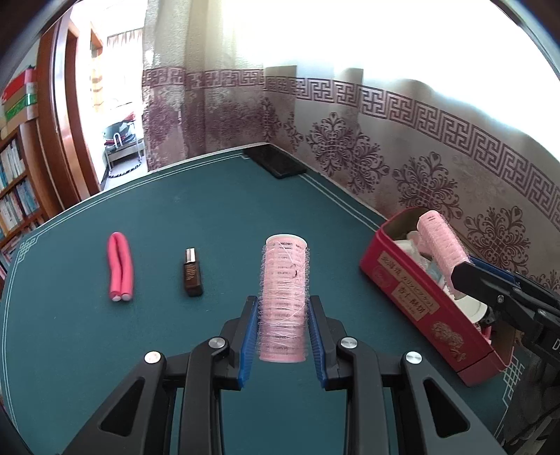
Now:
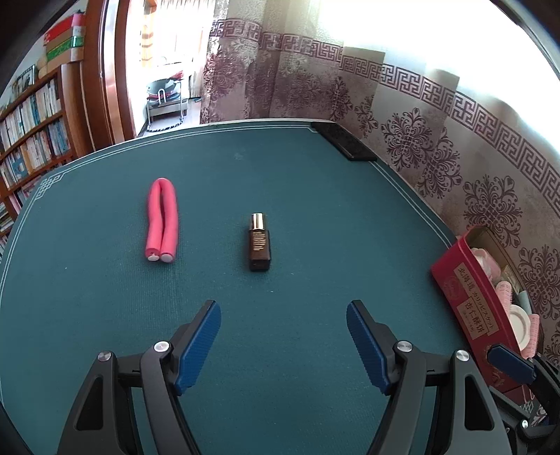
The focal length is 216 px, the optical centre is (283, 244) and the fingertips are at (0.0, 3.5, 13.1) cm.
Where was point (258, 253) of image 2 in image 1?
[190, 282]
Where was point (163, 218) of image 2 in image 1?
[120, 265]
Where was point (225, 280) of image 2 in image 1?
[171, 307]
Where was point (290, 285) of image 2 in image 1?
[221, 303]
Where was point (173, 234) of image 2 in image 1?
[129, 277]
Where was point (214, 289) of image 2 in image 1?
[165, 316]
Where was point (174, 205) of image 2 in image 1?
[128, 253]
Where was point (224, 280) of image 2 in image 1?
[171, 307]
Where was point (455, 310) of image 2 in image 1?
[391, 296]
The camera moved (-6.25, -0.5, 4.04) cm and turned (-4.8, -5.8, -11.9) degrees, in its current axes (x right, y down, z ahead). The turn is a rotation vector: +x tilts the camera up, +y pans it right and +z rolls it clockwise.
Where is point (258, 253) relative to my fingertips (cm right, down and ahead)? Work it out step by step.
In image 1: (190, 282)
Lens distortion: too large to triangulate
Depth: about 19.5 cm
Right of the camera = (x - centre x) * depth / focal length = (258 - 283) * 19.5 / 216 = -2.3 cm
Down from the camera = (y - centre y) * depth / focal length = (253 - 244) * 19.5 / 216 = 0.8 cm
Offset = (right, down, depth) - fingertips = (-2.3, 0.8, 19.5) - (0.0, 3.5, 13.1) = (-2.3, -2.7, 6.4) cm
Between the fingers? no
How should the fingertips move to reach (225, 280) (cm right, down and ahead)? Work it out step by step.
In image 1: (171, 307)
Lens distortion: too large to triangulate
Depth: about 19.3 cm
Right of the camera: about -5.4 cm
Down from the camera: about 3.3 cm
Offset = (right, down, depth) - fingertips = (-5.4, 3.3, 19.3) - (0.0, 3.5, 13.1) = (-5.4, -0.2, 6.2) cm
Between the fingers? no
